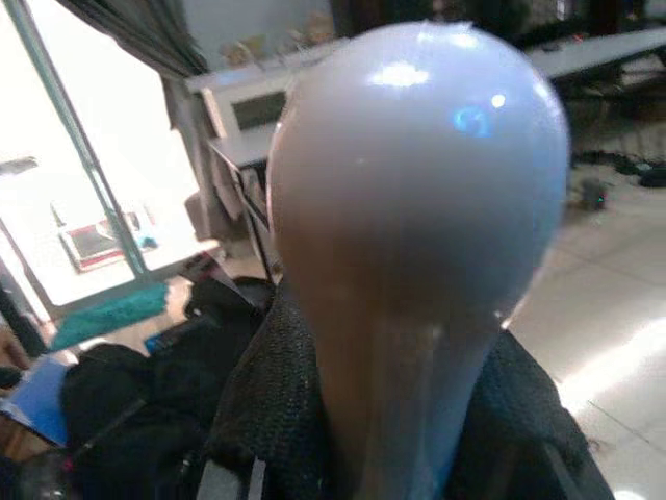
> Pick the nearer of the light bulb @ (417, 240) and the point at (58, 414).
The light bulb @ (417, 240)
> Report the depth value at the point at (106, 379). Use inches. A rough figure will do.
Roughly 32 inches
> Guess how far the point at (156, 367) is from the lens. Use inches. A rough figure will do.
Roughly 35 inches
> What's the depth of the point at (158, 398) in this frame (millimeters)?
Roughly 806 millimeters
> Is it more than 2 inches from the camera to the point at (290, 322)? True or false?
True
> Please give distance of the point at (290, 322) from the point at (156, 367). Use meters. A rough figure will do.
Roughly 0.95 meters
